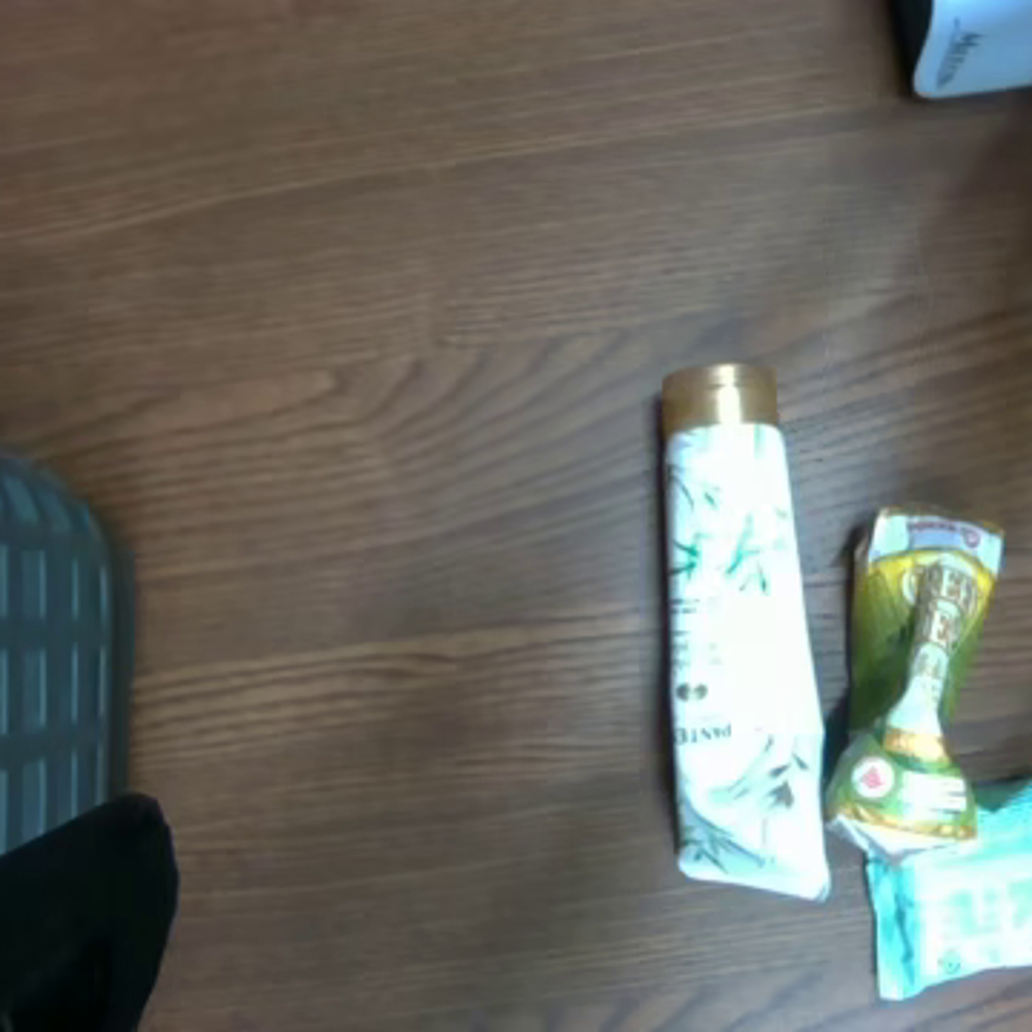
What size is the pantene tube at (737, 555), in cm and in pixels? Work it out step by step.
Actual span ≈ 20.3 cm
Edges: (727, 364), (756, 885)
Apparent span = sqrt((756 - 727)^2 + (885 - 364)^2) = 522 px
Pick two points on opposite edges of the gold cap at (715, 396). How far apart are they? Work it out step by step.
Actual span ≈ 4.6 cm
Edges: (663, 402), (774, 390)
Apparent span = sqrt((774 - 663)^2 + (402 - 390)^2) = 112 px
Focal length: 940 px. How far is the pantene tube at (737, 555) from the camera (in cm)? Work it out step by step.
Depth = focal length * actual span / apparent span = 940 * 20.3 / 522 = 36.6 cm
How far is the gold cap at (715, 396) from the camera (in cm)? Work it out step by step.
Depth = focal length * actual span / apparent span = 940 * 4.6 / 112 = 38.6 cm
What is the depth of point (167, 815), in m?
0.394
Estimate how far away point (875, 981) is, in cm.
38.9
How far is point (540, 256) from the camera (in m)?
0.427
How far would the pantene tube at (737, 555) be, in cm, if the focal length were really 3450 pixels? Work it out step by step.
Depth = focal length * actual span / apparent span = 3450 * 20.3 / 522 = 134.2 cm
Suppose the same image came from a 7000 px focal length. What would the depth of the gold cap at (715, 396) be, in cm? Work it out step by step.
Depth = focal length * actual span / apparent span = 7000 * 4.6 / 112 = 287.5 cm
